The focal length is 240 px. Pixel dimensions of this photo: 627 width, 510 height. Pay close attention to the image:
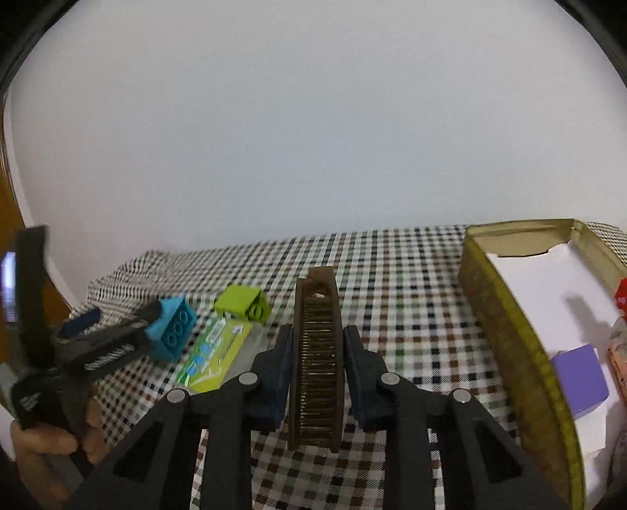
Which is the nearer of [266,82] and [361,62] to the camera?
[361,62]

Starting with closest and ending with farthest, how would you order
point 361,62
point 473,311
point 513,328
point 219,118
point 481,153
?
point 513,328 < point 473,311 < point 361,62 < point 481,153 < point 219,118

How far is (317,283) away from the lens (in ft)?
0.425

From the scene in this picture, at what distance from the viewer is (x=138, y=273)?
0.371 meters

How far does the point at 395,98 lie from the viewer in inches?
8.41

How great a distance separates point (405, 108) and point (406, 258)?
175 millimetres

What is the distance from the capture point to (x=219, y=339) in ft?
0.570

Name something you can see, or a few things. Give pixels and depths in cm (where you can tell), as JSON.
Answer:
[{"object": "open gold tin", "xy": [509, 337], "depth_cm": 11.2}, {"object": "brown comb", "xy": [318, 353], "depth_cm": 10.0}, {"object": "purple block", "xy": [580, 377]}, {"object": "checked desk cloth", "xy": [392, 275], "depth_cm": 23.2}]

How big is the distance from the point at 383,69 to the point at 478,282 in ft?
0.792

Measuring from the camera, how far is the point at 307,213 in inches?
12.89

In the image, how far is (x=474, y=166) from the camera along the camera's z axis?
0.776ft

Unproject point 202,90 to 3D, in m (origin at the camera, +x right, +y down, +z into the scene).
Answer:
(-0.153, -0.244, 0.238)

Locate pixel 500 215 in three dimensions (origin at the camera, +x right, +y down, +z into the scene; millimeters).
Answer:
(268, -76, 264)

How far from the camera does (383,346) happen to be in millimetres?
170

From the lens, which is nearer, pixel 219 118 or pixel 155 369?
pixel 155 369

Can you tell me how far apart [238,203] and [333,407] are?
31.6cm

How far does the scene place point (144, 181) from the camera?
0.340m

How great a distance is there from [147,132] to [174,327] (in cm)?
32.9
